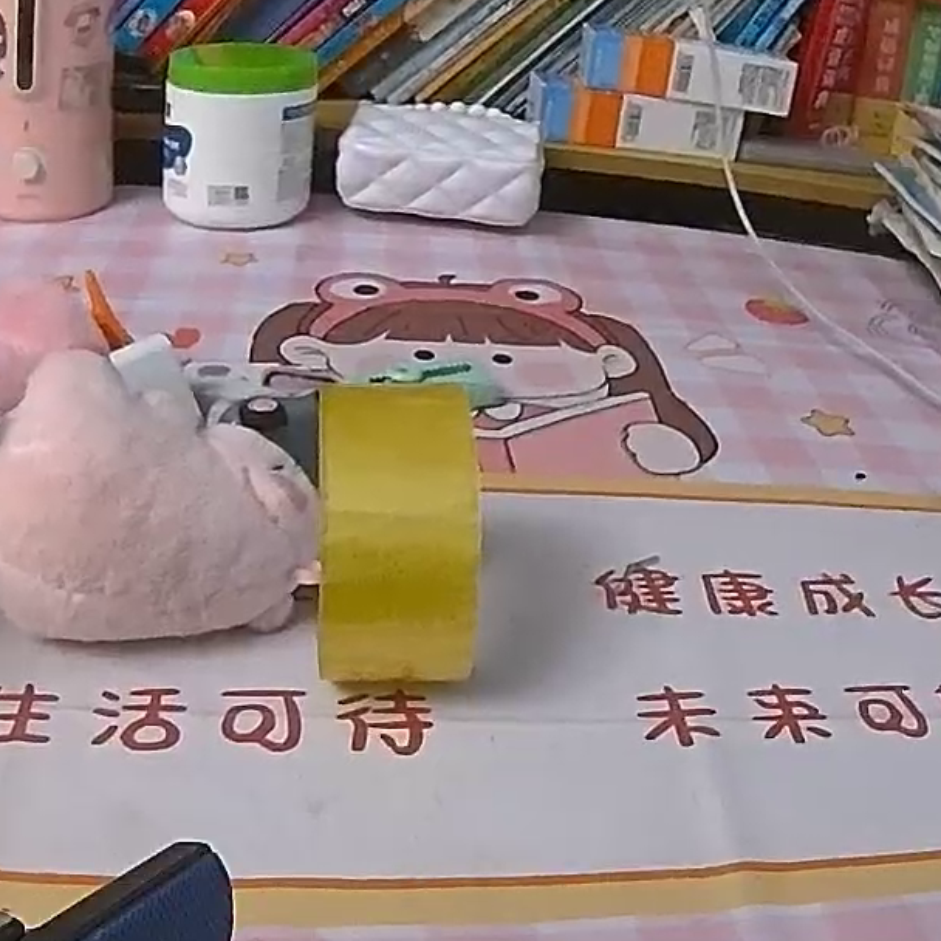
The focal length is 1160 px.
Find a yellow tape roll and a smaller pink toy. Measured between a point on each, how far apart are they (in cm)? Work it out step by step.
Yellow tape roll: pixel (396, 534), depth ≈ 29.4 cm
Smaller pink toy: pixel (30, 325), depth ≈ 39.0 cm
Difference in the image plane ≈ 18.2 cm
Depth difference = 39.0 − 29.4 = 9.6 cm
Total distance = √(difference in the image plane² + depth difference²) = √(18.2² + 9.6²) = 20.6 cm
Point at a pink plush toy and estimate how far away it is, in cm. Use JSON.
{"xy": [130, 526], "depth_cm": 29.8}
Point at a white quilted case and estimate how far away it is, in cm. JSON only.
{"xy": [443, 166], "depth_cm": 64.6}
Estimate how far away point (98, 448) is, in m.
0.294
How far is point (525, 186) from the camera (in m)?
0.656
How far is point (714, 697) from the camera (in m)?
0.361
